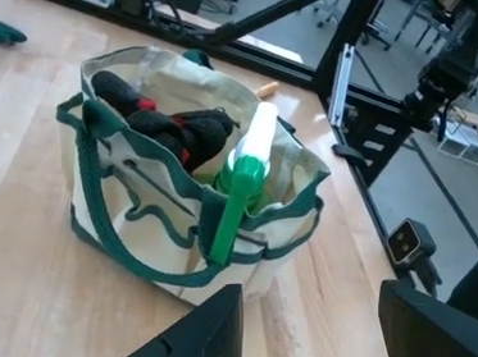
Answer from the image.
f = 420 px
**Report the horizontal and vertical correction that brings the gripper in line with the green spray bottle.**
2.4 cm left / 0.8 cm up

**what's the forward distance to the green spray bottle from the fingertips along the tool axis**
~10.3 cm

